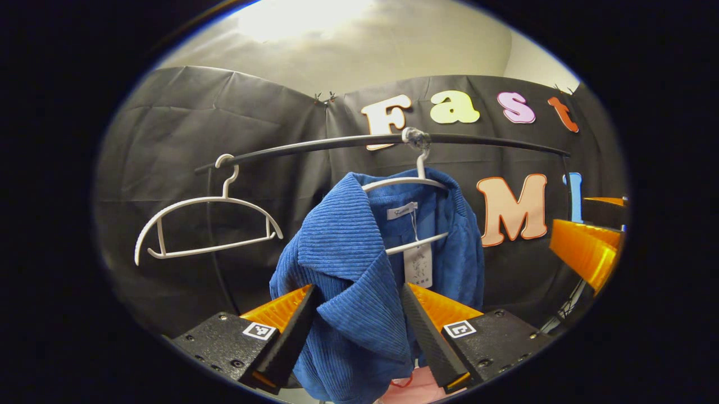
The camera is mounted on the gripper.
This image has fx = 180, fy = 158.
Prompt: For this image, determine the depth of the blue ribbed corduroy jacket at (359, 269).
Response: 130 millimetres

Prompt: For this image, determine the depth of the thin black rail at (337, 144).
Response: 255 millimetres

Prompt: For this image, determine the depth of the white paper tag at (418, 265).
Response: 262 millimetres

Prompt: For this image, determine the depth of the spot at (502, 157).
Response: 555 millimetres

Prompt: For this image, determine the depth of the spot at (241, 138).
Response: 603 millimetres

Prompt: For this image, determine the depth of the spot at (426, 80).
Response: 757 millimetres

